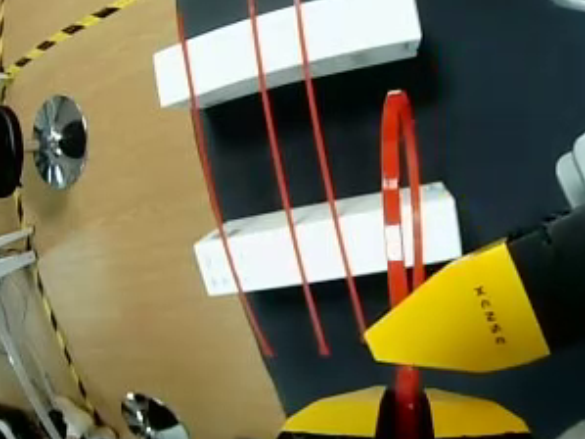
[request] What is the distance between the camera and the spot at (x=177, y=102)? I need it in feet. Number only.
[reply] 1.4
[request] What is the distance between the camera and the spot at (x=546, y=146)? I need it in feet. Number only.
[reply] 1.4
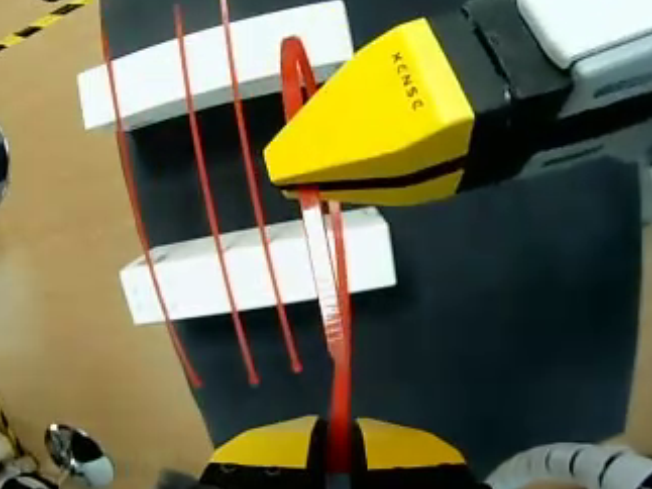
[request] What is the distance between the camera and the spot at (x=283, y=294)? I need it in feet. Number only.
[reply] 1.4
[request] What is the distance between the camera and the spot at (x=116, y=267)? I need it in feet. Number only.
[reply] 4.4
